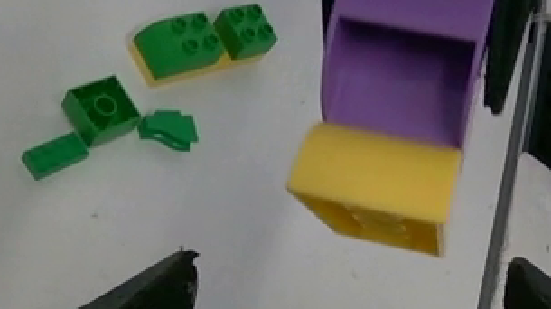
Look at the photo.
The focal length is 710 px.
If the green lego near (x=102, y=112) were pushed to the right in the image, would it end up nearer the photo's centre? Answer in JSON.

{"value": "yes"}

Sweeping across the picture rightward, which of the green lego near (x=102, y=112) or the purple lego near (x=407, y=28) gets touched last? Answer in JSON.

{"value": "the purple lego"}

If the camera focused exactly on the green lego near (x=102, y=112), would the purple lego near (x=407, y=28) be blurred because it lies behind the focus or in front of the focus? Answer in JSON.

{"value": "in front of the focus"}

